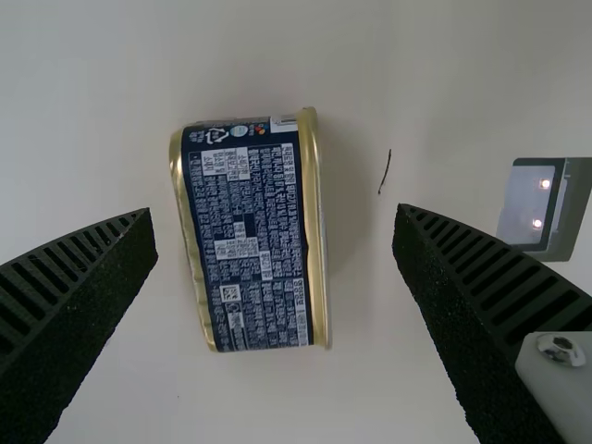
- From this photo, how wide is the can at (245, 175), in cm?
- 4.9 cm
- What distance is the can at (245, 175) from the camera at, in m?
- 0.120 m
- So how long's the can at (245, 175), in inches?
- 3.5 in
